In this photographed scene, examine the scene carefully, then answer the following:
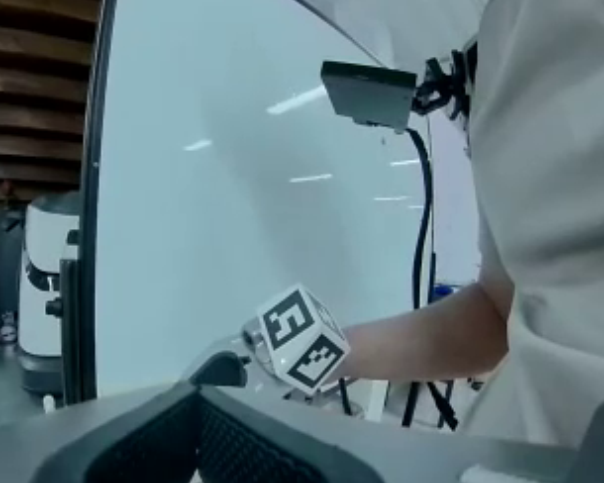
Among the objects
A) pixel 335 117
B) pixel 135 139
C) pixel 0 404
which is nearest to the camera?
pixel 135 139

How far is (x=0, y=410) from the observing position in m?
0.802

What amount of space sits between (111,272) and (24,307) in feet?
4.521

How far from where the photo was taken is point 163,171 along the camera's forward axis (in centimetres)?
35.6

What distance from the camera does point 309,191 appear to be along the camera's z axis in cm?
59.7

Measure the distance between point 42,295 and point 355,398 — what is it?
1.742 m

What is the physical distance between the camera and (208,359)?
13.31 inches

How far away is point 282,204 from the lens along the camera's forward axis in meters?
0.535

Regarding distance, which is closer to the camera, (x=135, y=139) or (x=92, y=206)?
(x=92, y=206)

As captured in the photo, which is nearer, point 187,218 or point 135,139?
point 135,139

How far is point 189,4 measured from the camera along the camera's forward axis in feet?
1.237

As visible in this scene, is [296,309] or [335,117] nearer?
[296,309]

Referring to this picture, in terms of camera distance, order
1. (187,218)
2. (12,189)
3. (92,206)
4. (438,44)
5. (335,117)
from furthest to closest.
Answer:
1. (438,44)
2. (12,189)
3. (335,117)
4. (187,218)
5. (92,206)

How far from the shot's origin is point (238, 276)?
461 mm

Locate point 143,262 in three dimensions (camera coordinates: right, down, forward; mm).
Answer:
(-196, 27, 338)

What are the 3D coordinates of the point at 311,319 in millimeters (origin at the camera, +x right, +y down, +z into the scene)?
(11, 75, 294)

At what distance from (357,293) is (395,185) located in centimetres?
36.0

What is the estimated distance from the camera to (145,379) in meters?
0.341

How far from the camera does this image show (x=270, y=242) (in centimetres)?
51.4

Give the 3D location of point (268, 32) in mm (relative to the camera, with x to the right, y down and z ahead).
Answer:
(-39, -397, 511)

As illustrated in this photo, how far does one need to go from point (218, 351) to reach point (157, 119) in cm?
31.4

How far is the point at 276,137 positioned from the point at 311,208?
156 mm

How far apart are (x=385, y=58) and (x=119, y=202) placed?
1830mm
